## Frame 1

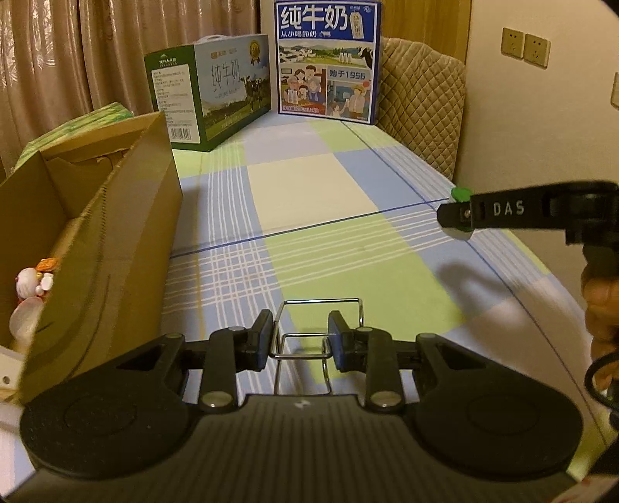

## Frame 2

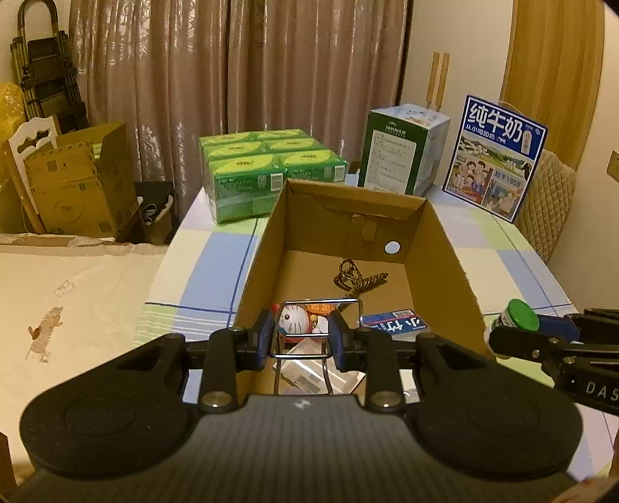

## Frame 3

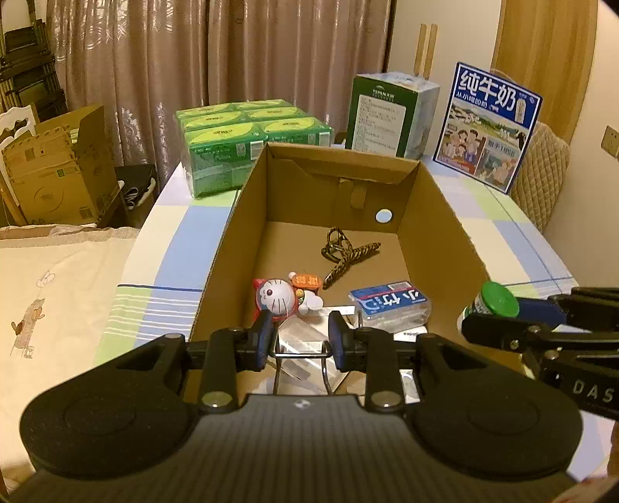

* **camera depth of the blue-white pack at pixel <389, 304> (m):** 0.28
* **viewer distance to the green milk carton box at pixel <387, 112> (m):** 0.47
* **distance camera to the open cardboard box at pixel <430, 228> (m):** 0.32
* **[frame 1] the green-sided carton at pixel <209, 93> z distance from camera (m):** 0.43
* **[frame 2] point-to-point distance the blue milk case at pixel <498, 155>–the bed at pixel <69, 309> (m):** 1.23
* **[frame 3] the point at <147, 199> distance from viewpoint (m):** 1.32
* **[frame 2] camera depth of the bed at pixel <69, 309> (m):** 0.62
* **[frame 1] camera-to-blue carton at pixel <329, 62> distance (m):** 0.52
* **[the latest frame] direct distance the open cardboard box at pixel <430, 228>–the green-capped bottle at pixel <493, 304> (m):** 0.20
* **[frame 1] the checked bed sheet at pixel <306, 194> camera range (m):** 0.38
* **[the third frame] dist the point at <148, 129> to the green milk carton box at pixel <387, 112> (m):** 1.42
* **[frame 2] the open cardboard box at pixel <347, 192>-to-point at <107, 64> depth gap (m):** 0.69
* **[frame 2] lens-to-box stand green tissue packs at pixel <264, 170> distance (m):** 0.49
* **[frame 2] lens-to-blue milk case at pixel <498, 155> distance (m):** 0.57
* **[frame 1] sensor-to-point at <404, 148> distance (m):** 0.49
